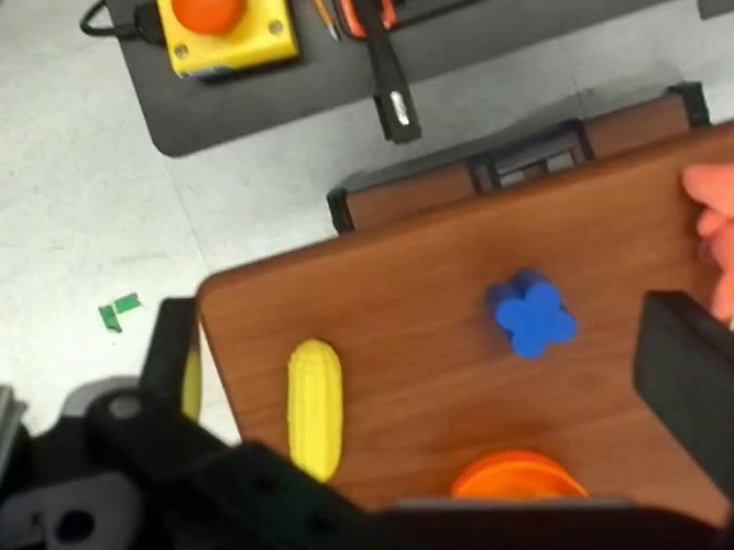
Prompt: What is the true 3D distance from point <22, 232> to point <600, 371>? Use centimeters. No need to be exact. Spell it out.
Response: One hundred four centimetres

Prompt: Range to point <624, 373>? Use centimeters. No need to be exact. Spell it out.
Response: Fifty-one centimetres

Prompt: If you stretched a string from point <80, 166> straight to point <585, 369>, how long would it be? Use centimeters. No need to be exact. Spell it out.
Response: Ninety-six centimetres

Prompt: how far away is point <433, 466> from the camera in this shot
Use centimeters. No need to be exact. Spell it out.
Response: Fifty-two centimetres

